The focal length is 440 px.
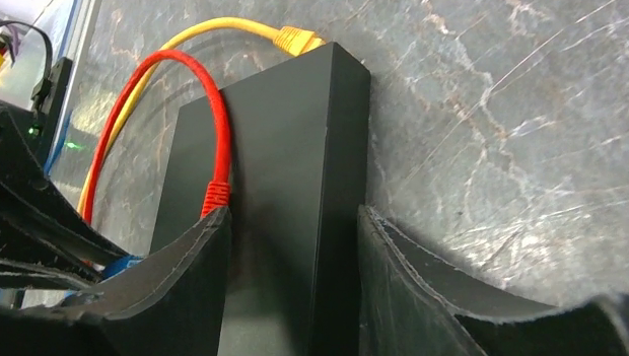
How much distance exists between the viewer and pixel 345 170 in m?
0.149

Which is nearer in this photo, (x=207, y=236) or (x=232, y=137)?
(x=207, y=236)

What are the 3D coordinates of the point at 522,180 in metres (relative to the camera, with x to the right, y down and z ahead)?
(0.059, 0.001, 0.127)

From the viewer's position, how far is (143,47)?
0.350 meters

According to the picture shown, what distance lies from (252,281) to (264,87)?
0.076 meters

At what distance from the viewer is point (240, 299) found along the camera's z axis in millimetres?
144

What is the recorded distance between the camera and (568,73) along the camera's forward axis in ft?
0.419

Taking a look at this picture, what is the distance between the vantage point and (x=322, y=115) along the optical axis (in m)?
0.149

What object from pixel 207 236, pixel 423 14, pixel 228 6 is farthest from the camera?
pixel 228 6

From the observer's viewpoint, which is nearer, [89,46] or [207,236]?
[207,236]

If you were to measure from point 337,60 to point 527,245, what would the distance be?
85 mm

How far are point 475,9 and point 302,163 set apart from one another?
82 mm

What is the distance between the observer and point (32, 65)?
1.953ft

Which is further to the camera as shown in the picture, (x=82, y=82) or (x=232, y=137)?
(x=82, y=82)

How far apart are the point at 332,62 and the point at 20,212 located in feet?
0.474

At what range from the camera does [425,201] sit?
14.4 cm

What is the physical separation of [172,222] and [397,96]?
10.5 cm

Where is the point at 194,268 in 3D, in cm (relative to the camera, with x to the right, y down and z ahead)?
(-2.6, 1.9, 9.4)

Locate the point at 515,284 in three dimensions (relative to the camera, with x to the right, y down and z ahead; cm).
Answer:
(5.4, 2.8, 12.0)

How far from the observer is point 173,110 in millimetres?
279

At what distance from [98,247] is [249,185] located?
102 millimetres

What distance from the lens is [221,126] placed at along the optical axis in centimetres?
17.6

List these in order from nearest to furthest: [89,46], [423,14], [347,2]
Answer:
[423,14] → [347,2] → [89,46]
